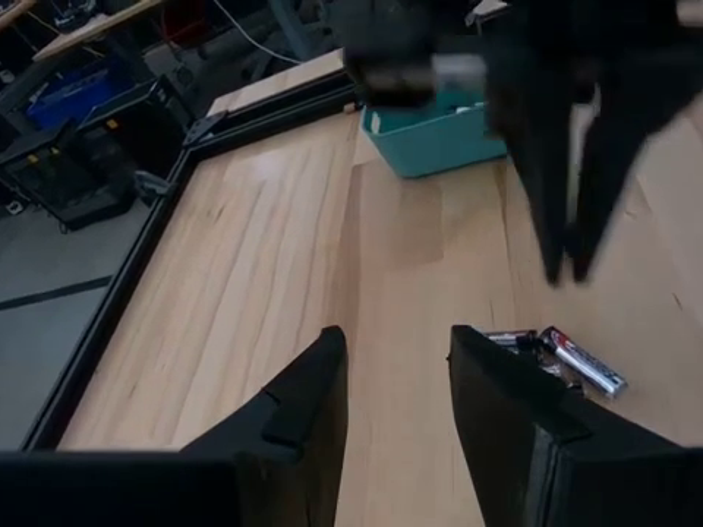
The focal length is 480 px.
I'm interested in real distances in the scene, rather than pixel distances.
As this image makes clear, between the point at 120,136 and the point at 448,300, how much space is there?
97.43 inches

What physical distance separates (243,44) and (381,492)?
3872 millimetres

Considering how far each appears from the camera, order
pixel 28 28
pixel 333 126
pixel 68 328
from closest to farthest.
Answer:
1. pixel 333 126
2. pixel 68 328
3. pixel 28 28

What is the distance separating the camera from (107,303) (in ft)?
1.599

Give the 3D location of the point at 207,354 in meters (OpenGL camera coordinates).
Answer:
(-0.122, -0.077, -0.398)

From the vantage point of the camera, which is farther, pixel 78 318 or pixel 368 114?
pixel 78 318

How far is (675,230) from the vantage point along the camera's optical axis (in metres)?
0.294

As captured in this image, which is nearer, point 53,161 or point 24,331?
point 24,331

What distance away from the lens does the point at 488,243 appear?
34.9 centimetres

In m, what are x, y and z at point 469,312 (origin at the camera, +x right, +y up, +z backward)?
(0.078, -0.033, -0.317)

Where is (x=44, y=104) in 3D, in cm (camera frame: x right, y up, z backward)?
(-187.5, 97.1, -285.6)

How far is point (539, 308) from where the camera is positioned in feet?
0.977

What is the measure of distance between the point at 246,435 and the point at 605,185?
157mm

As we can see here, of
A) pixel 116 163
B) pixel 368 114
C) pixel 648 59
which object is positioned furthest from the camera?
pixel 116 163

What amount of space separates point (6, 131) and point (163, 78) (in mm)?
1588

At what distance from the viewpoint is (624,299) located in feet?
0.915

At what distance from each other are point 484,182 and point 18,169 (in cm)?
301.3

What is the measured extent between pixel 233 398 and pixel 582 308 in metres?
0.249

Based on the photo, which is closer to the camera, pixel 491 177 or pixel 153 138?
pixel 491 177

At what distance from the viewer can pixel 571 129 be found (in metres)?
0.169

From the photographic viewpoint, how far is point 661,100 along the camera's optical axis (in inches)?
6.25

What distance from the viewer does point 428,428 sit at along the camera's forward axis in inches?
10.94

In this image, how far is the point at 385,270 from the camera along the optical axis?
0.375m
